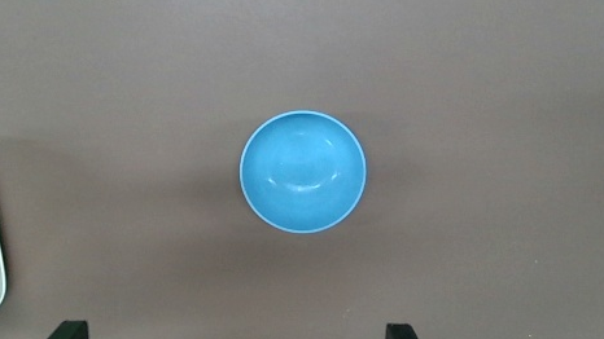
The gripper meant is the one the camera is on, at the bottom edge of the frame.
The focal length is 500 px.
Prompt: Along the approach direction, how far is the blue bowl located at <302, 159> past the fingertips in cm? Answer in a sentence.
Response: It's 40.9 centimeters.

Prompt: Tell me the horizontal and vertical moves to align the end effector with the blue bowl located at <302, 159>. I need it in cm. Answer in a sentence.
Response: Go 4.5 centimeters right and 1.0 centimeters up.

